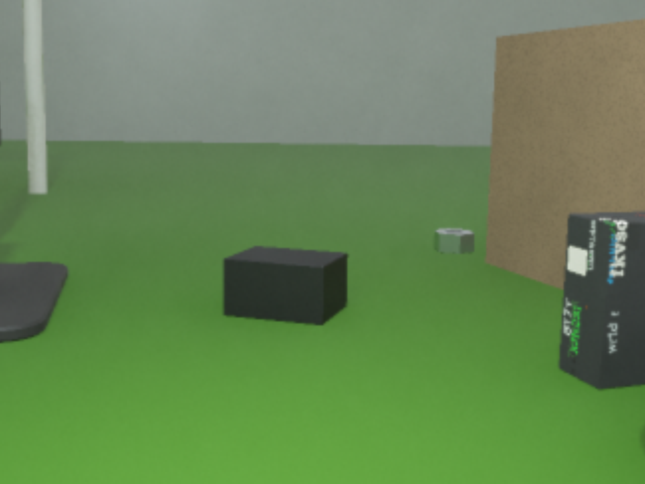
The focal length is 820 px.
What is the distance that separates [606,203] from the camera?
0.640 m

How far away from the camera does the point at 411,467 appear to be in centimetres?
35.2

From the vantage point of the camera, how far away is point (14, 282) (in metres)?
0.649

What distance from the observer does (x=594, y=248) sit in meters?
0.447

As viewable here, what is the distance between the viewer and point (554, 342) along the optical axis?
54.0cm
